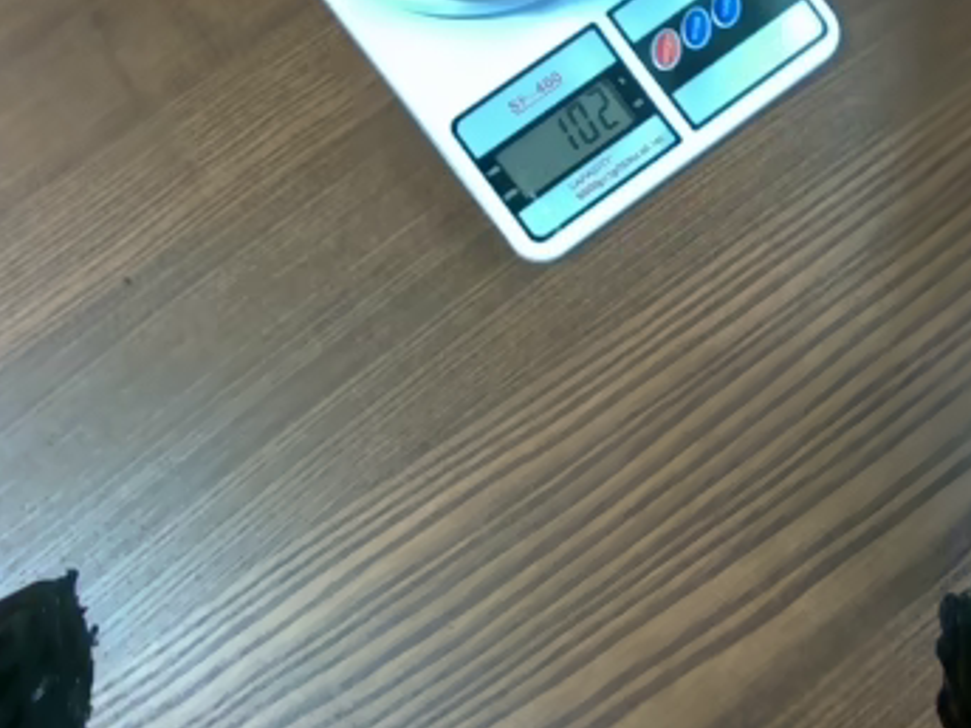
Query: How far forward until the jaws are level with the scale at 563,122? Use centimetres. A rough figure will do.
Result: 26 centimetres
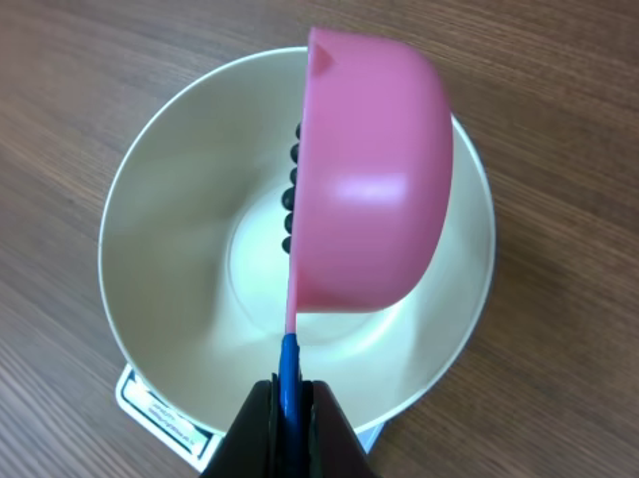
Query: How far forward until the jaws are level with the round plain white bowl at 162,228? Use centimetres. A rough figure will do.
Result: 14 centimetres
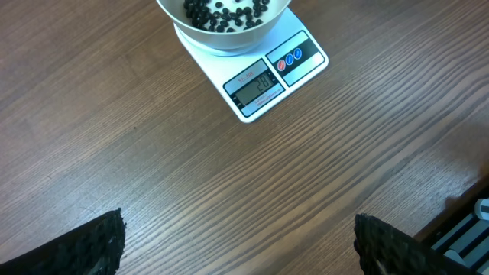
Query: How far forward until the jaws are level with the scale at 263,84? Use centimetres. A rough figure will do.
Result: 26 centimetres
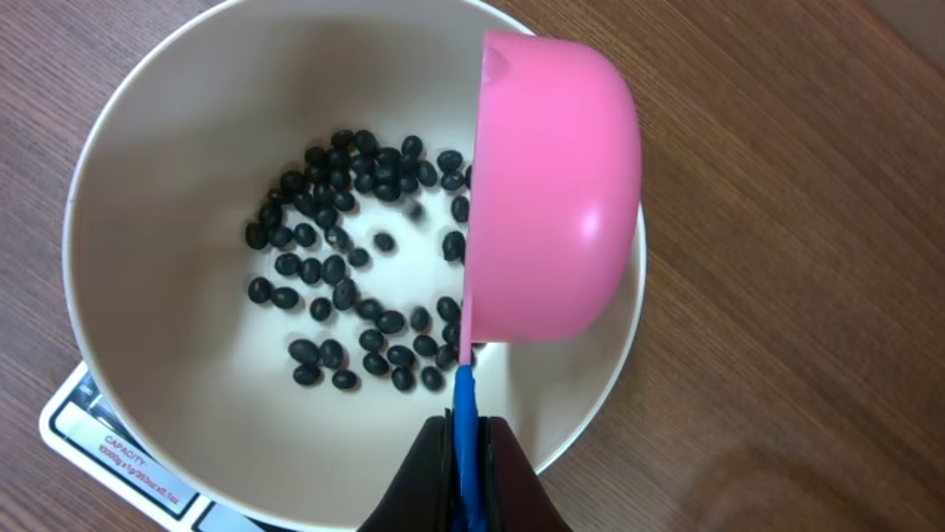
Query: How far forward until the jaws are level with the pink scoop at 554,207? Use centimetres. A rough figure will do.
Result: 1 centimetre
